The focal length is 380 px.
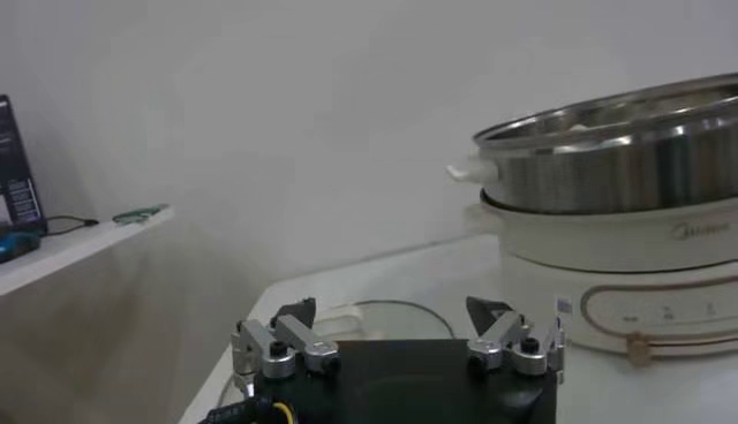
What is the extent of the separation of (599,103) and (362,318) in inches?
17.43

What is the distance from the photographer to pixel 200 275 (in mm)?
791

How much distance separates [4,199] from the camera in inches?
26.26

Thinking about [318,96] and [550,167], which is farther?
[318,96]

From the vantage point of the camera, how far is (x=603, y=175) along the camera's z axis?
0.303 metres

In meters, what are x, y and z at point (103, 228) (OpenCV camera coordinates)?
(-0.411, 0.020, 0.572)

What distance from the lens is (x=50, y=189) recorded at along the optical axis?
2.460 feet

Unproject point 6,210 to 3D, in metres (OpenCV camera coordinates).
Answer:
(-0.653, -0.010, 0.669)

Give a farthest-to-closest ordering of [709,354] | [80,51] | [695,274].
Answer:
[80,51]
[709,354]
[695,274]

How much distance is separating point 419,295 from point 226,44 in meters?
0.555

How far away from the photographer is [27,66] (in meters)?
0.692

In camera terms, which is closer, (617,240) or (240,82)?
(617,240)

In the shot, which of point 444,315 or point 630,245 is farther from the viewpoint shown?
point 444,315

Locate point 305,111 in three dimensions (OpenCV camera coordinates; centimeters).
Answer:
(-12.6, -19.5, 70.7)

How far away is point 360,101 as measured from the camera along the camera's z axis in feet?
2.301

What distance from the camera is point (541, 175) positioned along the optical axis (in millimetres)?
340

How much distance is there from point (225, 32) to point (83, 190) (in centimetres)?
42.6

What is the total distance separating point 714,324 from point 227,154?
73.1cm

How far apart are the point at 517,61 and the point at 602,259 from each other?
0.473m

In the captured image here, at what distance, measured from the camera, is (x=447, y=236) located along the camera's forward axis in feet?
2.502

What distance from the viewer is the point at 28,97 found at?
70.6 cm

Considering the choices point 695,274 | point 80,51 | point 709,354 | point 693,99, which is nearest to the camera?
point 695,274

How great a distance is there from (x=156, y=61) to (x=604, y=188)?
2.452 feet
